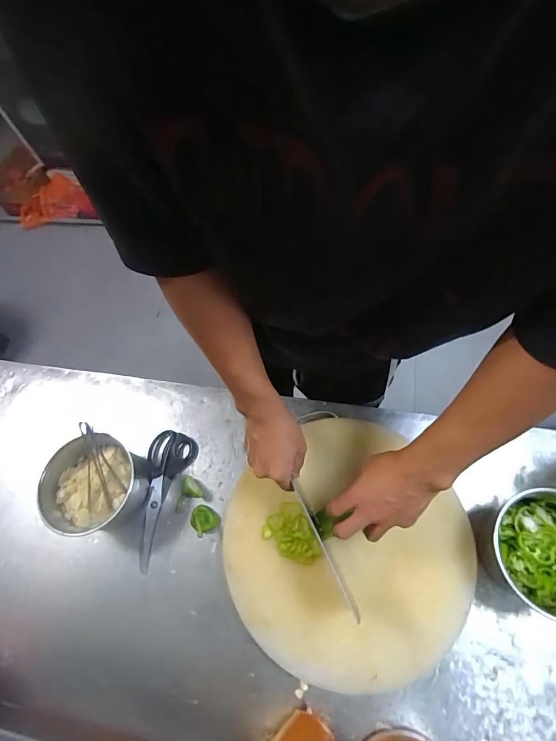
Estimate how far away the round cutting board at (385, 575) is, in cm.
56.1
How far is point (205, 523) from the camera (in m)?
0.59
